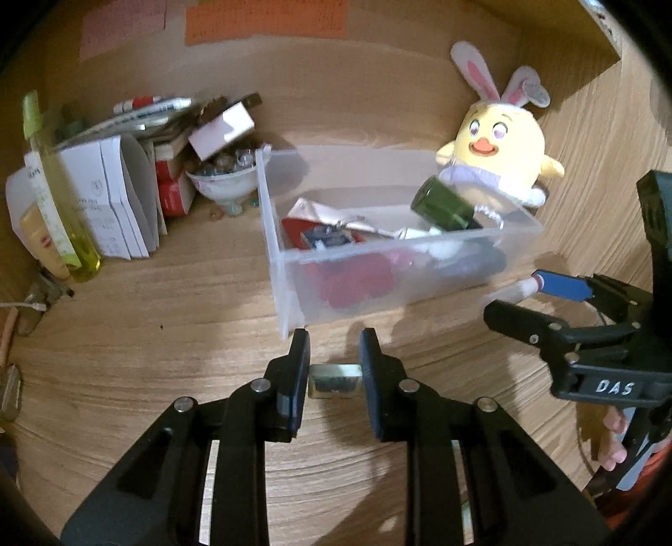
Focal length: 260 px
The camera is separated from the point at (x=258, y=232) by 0.263 m.
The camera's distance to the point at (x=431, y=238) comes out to 0.153 m.
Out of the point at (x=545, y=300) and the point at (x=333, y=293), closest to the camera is the point at (x=333, y=293).
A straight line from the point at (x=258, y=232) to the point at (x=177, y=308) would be 0.118 m long.
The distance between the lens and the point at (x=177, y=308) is 0.186 m.
